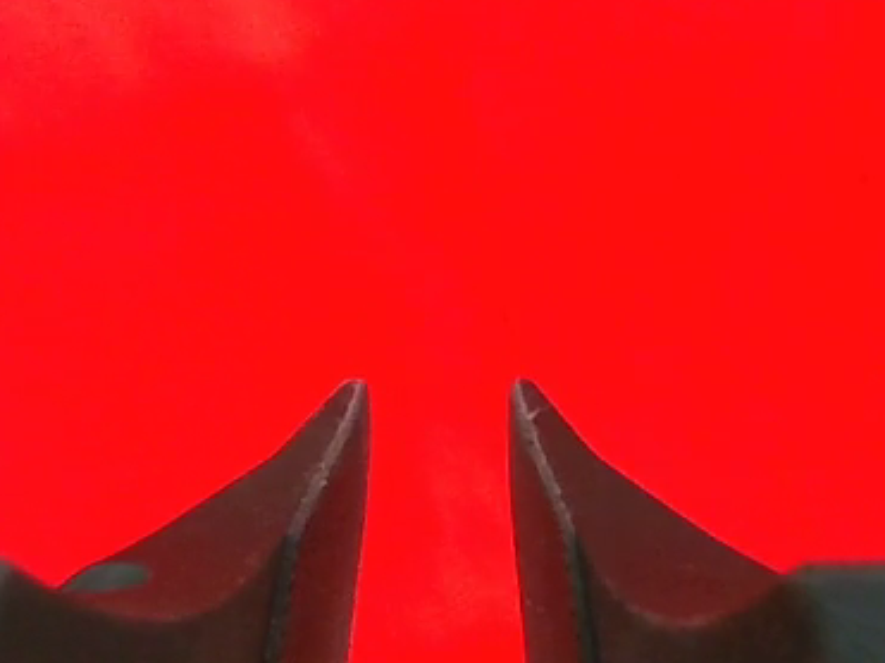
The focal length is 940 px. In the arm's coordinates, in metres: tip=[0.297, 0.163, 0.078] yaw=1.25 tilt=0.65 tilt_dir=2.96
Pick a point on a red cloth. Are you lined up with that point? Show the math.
Red cloth: pixel (716, 67)
Where the gripper would land if lowered straight down: (466, 307)
Error right in the image ≈ 0.050 m
Error up in the image ≈ 0.051 m
Image right, in the arm's axes = (cos(yaw), sin(yaw)) = (cos(1.25), sin(1.25)) = (0.315, 0.949)
Image up, in the arm's axes = (-sin(yaw), cos(yaw)) = (-0.949, 0.315)
Move = error right × image right + error up × image up = 0.050 × (0.315, 0.949) + 0.051 × (-0.949, 0.315) = (-0.033, 0.064) m
New position = tip + move = (0.297, 0.163) + (-0.033, 0.064) = (0.264, 0.227) m
Distance to move = √((-0.033)² + 0.064²) = 0.072 m
Lined up (within 0.02 m)? 0.072 ≥ 0.02, so no
